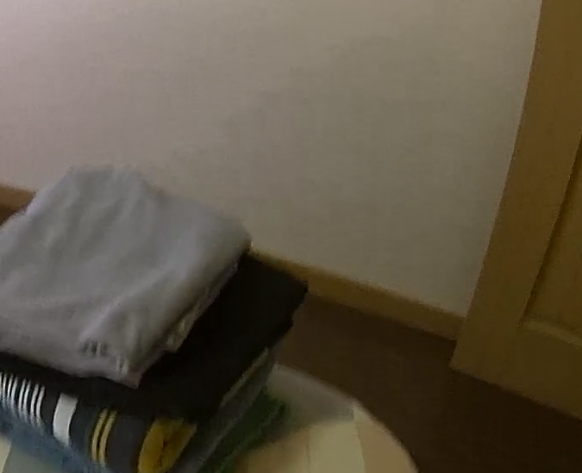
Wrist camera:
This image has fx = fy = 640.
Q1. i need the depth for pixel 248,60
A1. Its depth is about 56 in.

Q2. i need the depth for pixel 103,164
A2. Its depth is about 68 in.

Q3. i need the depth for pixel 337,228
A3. Its depth is about 62 in.

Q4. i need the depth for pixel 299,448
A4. Its depth is about 24 in.

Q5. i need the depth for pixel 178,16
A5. Its depth is about 56 in.

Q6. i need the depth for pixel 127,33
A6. Its depth is about 58 in.

